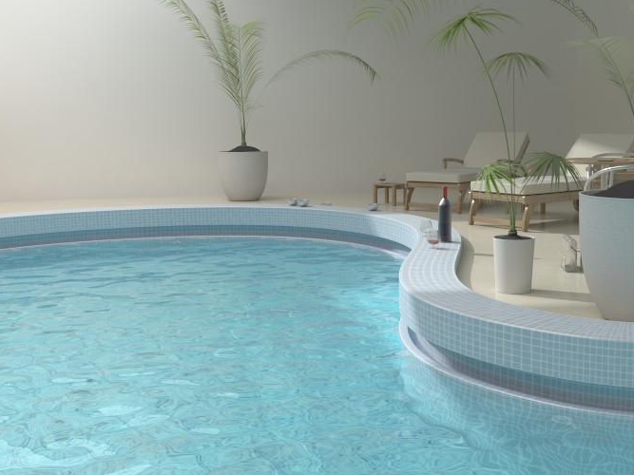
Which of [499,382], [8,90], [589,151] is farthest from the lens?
[8,90]

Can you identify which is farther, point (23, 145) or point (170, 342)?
point (23, 145)

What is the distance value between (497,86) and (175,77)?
4.82 m

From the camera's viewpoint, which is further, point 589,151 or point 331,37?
point 331,37

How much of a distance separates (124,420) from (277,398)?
0.69 m

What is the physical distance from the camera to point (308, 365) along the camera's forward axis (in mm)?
4484

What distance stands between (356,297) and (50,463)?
10.5 ft

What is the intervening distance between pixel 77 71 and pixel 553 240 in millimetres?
7140

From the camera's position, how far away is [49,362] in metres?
4.65

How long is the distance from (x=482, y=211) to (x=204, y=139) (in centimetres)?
437

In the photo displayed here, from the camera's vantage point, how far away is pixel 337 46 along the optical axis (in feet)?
39.7

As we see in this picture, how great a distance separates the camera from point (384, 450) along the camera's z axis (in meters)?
3.31

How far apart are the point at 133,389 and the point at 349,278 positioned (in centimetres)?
301

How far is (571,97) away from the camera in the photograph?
42.7 ft

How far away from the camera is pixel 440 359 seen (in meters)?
4.52

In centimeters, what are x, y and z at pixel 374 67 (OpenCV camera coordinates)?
(85, -249, 1227)

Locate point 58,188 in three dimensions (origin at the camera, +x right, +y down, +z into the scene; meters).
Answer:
(-3.48, -0.66, 11.54)

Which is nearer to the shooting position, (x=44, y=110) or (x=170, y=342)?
(x=170, y=342)

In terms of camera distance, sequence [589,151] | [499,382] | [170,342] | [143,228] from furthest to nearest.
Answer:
[143,228] > [589,151] > [170,342] > [499,382]

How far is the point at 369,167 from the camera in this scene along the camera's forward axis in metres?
12.4

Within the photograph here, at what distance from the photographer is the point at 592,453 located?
3.22 meters

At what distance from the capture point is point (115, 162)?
38.2 feet

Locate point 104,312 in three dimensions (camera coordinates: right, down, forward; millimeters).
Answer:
(-1454, 509, 5852)
